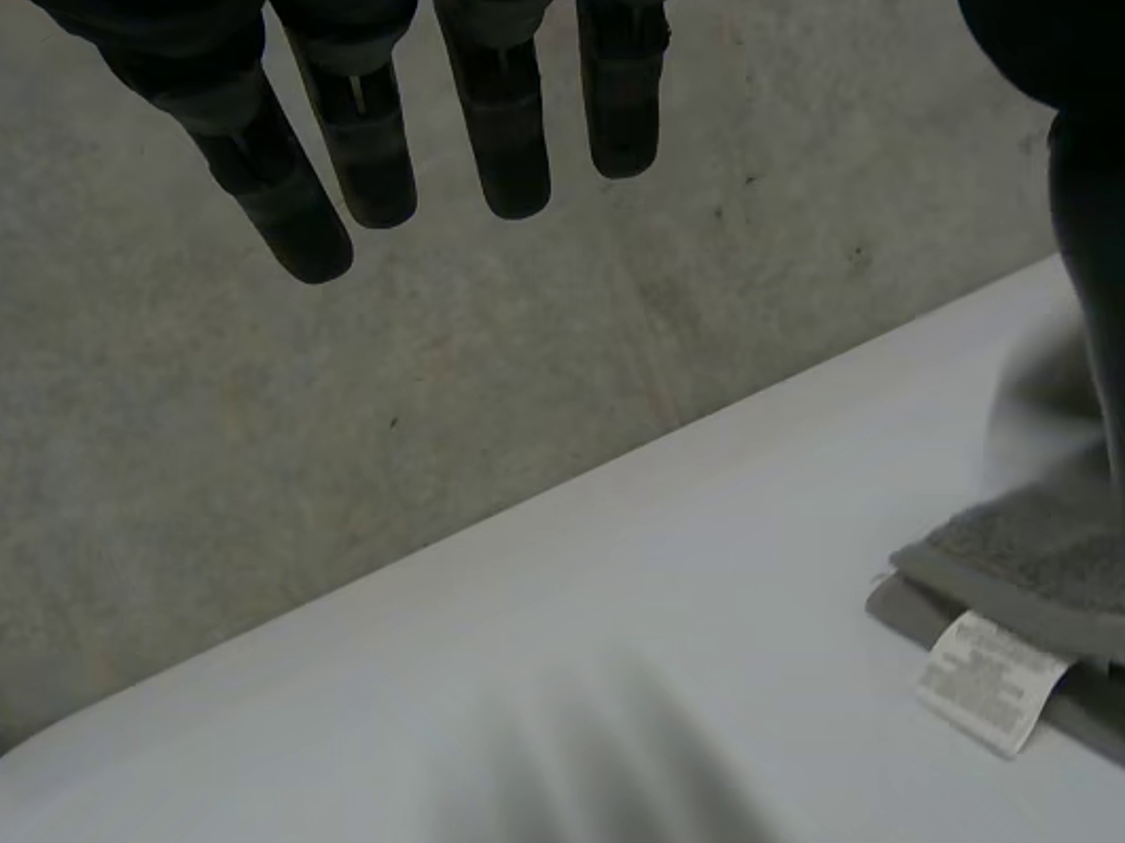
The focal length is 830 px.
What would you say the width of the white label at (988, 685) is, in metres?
I'd put it at 0.041 metres.
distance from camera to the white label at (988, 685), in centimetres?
It's roughly 27.3 centimetres from the lens.
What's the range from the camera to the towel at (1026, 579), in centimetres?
About 29.3 centimetres from the camera.
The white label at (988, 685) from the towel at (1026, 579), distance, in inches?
The distance is about 1.7 inches.
